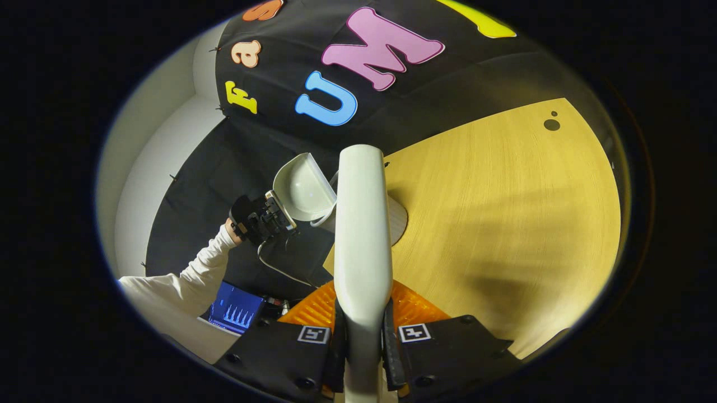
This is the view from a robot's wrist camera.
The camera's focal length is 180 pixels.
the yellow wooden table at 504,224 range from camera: 10.8 inches
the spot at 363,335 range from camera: 3.4 inches
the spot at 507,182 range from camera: 11.7 inches
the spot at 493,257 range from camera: 10.7 inches
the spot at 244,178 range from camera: 41.7 inches
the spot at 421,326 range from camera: 2.7 inches
